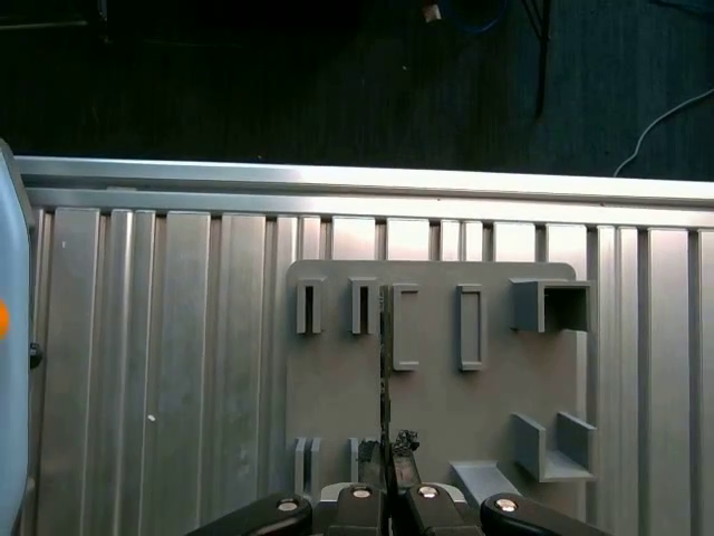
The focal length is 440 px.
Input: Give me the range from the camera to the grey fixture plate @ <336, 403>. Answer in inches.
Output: 12 inches
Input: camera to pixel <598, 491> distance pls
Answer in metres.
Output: 0.32 metres
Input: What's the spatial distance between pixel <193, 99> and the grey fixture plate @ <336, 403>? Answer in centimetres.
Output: 101 centimetres
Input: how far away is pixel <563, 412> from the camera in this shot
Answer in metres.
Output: 0.31 metres
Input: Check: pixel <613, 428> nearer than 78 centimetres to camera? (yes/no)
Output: Yes
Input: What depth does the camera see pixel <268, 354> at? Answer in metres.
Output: 0.31 metres
